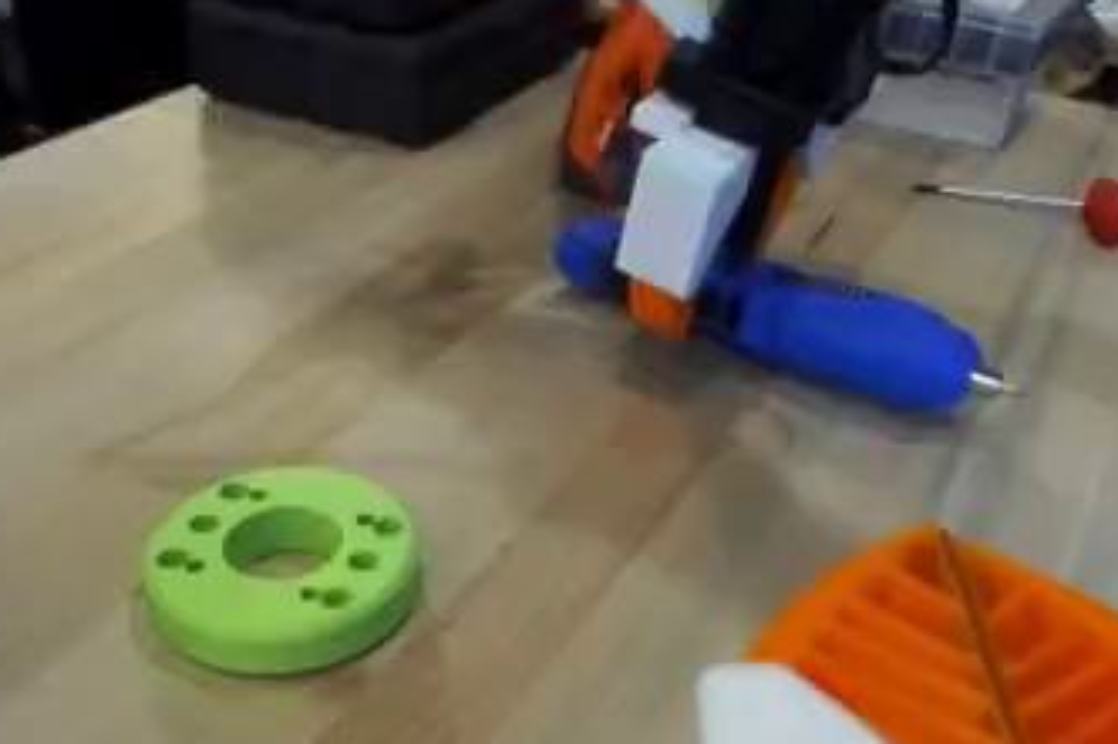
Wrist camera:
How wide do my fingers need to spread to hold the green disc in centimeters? 8.7 centimetres
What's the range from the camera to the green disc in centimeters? 42.5 centimetres
